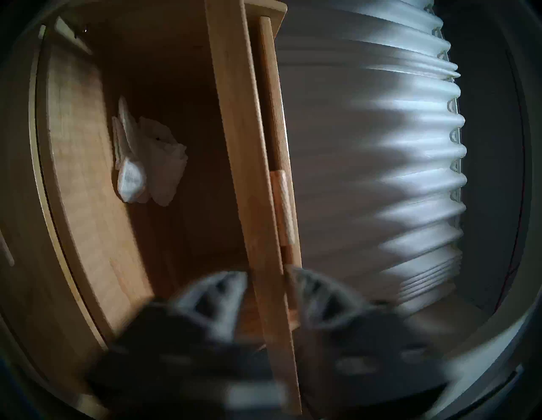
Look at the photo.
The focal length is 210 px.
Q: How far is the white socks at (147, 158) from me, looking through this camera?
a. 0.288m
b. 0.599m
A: a
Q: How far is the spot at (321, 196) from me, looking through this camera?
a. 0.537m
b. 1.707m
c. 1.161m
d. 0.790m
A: c
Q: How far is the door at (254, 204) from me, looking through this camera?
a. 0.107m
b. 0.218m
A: a
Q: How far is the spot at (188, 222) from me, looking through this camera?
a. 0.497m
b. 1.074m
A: a
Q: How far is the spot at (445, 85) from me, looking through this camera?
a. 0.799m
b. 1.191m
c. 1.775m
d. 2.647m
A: b
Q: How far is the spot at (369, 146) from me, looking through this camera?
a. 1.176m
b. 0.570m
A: a
